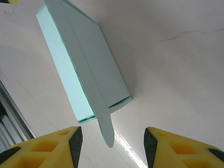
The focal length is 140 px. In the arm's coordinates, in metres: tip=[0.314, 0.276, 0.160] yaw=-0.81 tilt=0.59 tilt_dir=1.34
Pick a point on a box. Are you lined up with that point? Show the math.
Box: at (84, 70)
Going straight down, the gripper lands at: (142, 105)
Gap right in the picture: about -0.046 m
Gap up in the picture: about 0.049 m
Picture right, in the arm's axes = (cos(yaw), sin(yaw)) = (cos(-0.81), sin(-0.81)) = (0.689, -0.724)
Picture up, in the arm's axes = (-sin(yaw), cos(yaw)) = (0.724, 0.689)
Move = gap right * picture right + gap up * picture up = -0.046 * (0.689, -0.724) + 0.049 * (0.724, 0.689) = (0.004, 0.067) m
Goal = tip + move = (0.314, 0.276) + (0.004, 0.067) = (0.318, 0.343) m
Length of the move = sqrt(0.004^2 + 0.067^2) = 0.067 m
Lined up (within 0.02 m)? 0.067 >= 0.02, so no
